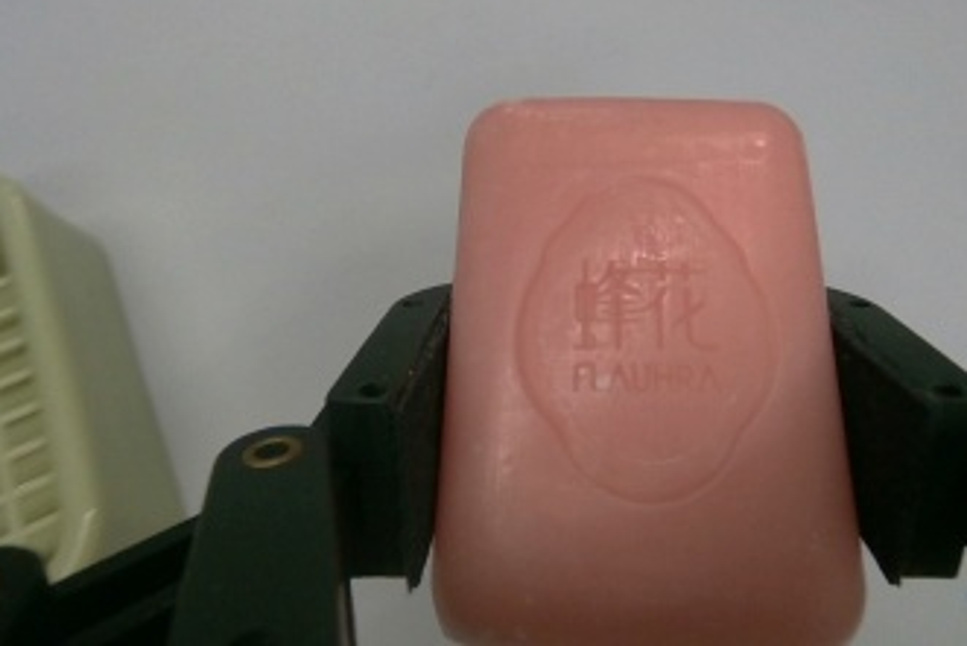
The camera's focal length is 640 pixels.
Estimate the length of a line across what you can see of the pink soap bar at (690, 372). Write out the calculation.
Actual span ≈ 4.9 cm
Edges: (451, 372), (834, 372)
Span in pixels = 834 - 451 = 383 px
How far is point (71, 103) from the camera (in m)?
0.213
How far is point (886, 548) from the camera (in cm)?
7.5
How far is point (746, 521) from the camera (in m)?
0.073
